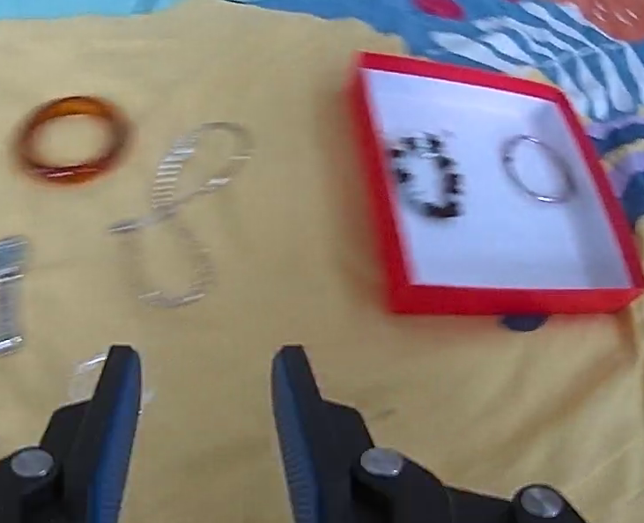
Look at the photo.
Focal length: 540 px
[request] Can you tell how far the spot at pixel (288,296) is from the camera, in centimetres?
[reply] 31.5 centimetres
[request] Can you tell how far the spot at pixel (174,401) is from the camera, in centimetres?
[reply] 26.4 centimetres
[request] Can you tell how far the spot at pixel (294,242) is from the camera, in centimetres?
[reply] 33.6 centimetres
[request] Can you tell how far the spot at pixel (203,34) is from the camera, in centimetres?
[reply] 42.3 centimetres
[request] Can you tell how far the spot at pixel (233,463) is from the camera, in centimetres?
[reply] 25.6 centimetres
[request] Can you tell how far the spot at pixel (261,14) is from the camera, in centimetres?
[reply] 45.8 centimetres
